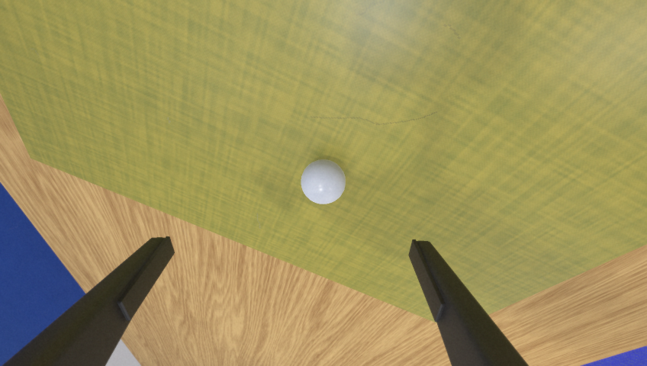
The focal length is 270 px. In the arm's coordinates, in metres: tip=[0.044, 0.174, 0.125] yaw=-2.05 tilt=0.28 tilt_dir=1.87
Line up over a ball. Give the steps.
Ball: at (323, 181)
Where the gripper would land: (319, 170)
Gap right in the image ≈ 0.004 m
Gap up in the image ≈ -0.005 m
Image right, in the arm's axes = (cos(yaw), sin(yaw)) = (cos(-2.05), sin(-2.05)) = (-0.461, -0.887)
Image up, in the arm's axes = (-sin(yaw), cos(yaw)) = (0.887, -0.461)
Move = gap right × image right + gap up × image up = 0.004 × (-0.461, -0.887) + (-0.005) × (0.887, -0.461) = (-0.006, -0.001) m
New position = tip + move = (0.044, 0.174) + (-0.006, -0.001) = (0.038, 0.173) m
Length of the move = √((-0.006)² + (-0.001)²) = 0.006 m
Lined up to begin with (within 0.02 m)? 0.006 < 0.02, so yes
